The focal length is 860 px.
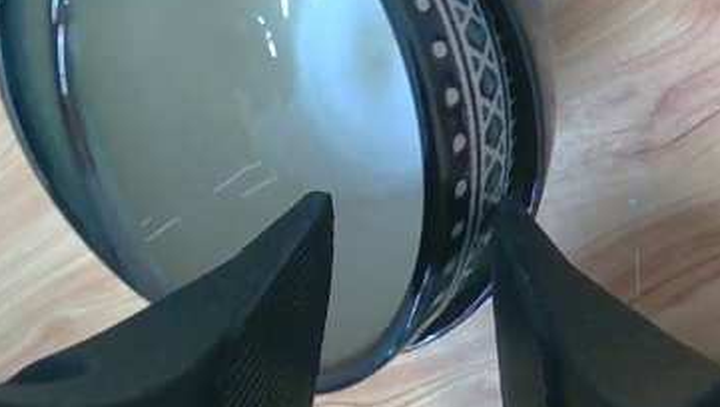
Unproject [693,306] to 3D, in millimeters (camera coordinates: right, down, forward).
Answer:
(89, 27, 226)

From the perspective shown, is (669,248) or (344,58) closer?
(344,58)

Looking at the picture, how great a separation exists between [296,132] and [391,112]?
0.080ft

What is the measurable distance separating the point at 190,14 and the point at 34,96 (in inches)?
1.64

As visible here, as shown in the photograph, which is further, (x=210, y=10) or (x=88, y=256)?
(x=88, y=256)

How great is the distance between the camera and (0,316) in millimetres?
362

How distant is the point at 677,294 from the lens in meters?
0.227

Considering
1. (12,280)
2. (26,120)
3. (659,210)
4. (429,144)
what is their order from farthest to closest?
(12,280), (659,210), (26,120), (429,144)

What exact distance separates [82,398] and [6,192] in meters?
0.280

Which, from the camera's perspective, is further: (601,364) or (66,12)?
(66,12)

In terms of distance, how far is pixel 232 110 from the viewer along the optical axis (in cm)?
18.8

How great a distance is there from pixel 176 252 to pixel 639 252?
118 millimetres

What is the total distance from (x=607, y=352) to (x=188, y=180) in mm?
133

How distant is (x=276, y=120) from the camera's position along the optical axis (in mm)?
185

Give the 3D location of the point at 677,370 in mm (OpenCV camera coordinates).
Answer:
(28, 14, 74)

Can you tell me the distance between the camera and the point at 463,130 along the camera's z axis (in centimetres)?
13.9

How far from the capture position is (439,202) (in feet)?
0.455

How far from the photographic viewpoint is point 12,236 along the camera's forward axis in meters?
0.334

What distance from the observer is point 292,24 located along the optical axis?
17.3cm

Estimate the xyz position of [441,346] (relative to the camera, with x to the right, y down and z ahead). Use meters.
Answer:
(0.026, 0.043, 0.271)

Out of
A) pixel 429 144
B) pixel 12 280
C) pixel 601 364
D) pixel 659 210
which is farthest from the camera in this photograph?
pixel 12 280

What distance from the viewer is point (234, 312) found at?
3.69 inches

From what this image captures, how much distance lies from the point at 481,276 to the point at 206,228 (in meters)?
0.067
